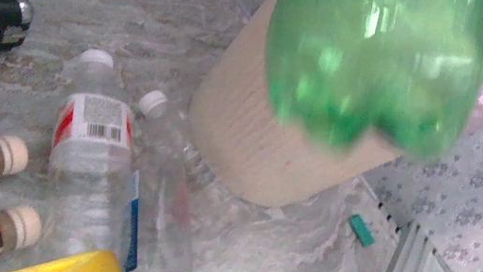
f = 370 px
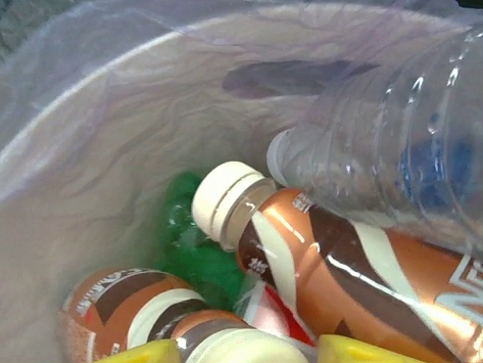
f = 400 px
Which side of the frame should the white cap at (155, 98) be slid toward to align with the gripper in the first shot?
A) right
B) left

A) right

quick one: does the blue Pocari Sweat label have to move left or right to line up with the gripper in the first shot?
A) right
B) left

A) right

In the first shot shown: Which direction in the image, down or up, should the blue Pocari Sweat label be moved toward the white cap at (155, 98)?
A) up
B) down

A) up

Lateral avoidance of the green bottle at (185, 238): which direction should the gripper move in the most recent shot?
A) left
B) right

B) right

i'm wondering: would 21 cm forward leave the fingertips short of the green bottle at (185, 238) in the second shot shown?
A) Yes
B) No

B) No

